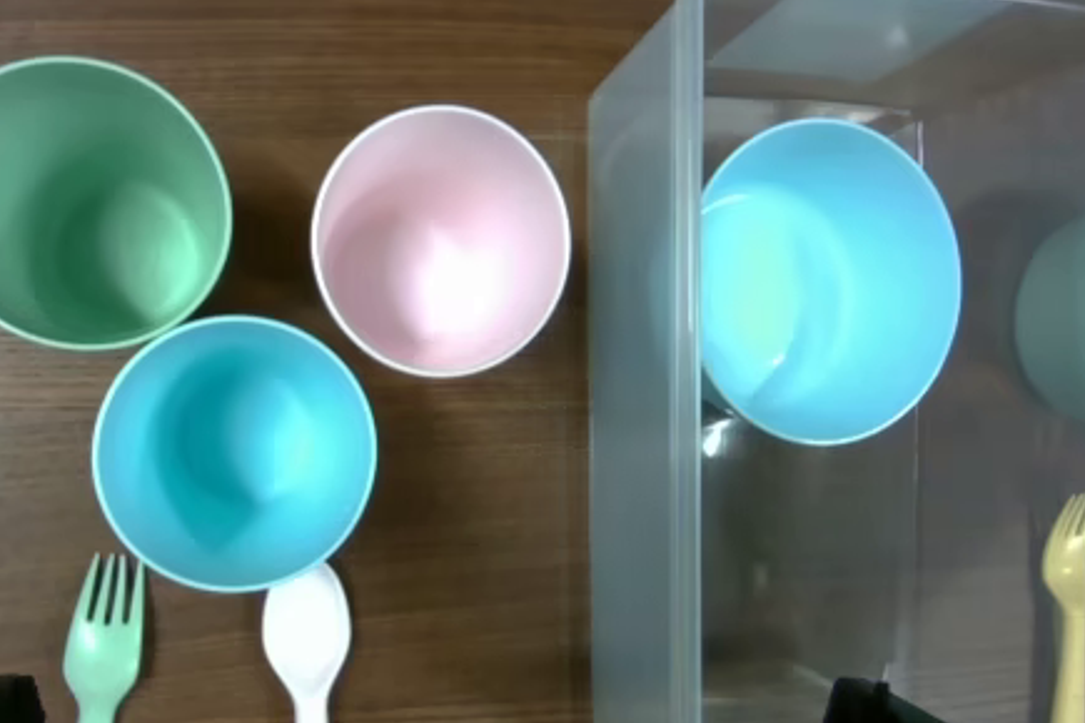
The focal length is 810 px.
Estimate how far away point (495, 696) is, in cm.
33.2
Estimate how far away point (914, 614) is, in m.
0.375
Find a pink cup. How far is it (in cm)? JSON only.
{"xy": [442, 233], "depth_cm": 30.9}
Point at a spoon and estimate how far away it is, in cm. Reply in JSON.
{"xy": [303, 612], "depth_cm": 30.7}
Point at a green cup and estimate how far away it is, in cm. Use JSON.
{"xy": [71, 195], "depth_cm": 27.5}
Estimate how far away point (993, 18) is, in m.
0.276
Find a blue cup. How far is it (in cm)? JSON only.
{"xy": [238, 440], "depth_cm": 30.0}
